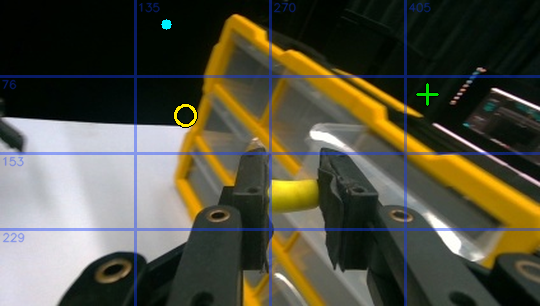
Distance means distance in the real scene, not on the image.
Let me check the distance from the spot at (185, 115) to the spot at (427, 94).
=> 1.55 m
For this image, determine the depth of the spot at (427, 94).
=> 1.83 m
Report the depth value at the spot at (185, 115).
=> 1.36 m
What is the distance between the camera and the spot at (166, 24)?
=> 1.05 m
